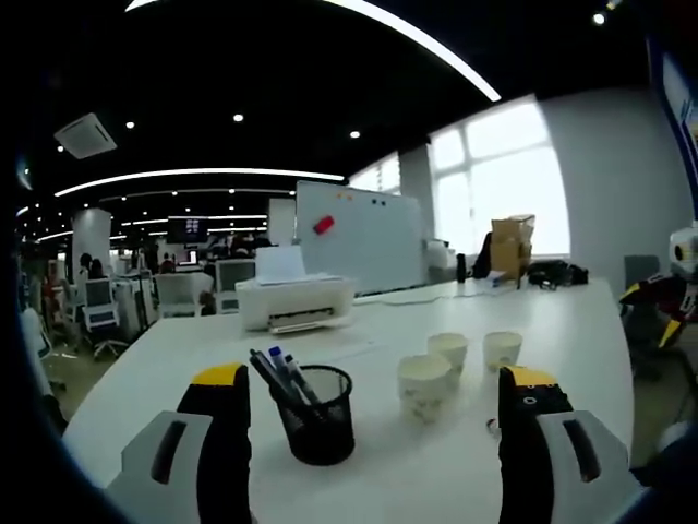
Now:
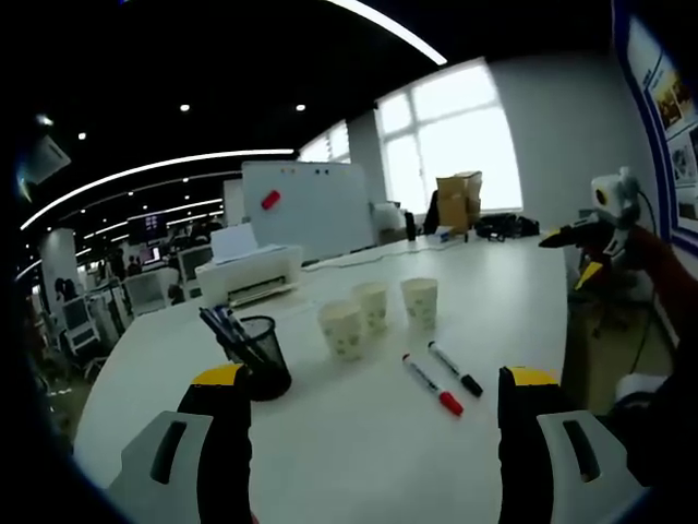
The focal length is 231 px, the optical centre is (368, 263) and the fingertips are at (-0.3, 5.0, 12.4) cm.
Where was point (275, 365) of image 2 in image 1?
[339, 425]
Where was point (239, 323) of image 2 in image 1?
[299, 373]
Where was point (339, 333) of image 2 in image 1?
[422, 395]
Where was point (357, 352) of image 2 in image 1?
[435, 414]
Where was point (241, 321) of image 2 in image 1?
[302, 370]
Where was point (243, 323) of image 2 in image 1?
[304, 373]
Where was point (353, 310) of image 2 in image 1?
[442, 371]
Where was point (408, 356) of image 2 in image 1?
[493, 421]
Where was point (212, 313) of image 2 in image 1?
[266, 358]
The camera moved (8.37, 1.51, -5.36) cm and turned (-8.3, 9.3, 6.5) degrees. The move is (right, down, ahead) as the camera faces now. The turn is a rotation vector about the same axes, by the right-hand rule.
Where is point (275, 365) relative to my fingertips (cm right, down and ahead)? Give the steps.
In image 1: (339, 425)
Lens distortion: too large to triangulate
Depth ≈ 26.9 cm
Right of the camera ≈ -12.5 cm
Down from the camera ≈ 13.6 cm
Offset = (right, down, depth) - fingertips = (-12.5, 13.6, 26.9) - (-0.3, 5.0, 12.4) = (-12.2, 8.6, 14.5) cm
Would closing now pinch that exact spot? no
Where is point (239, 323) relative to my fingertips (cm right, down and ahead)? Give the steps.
In image 1: (299, 373)
Lens distortion: too large to triangulate
Depth ≈ 28.7 cm
Right of the camera ≈ -18.7 cm
Down from the camera ≈ 8.7 cm
Offset = (right, down, depth) - fingertips = (-18.7, 8.7, 28.7) - (-0.3, 5.0, 12.4) = (-18.4, 3.7, 16.3) cm
Would closing now pinch that exact spot? no
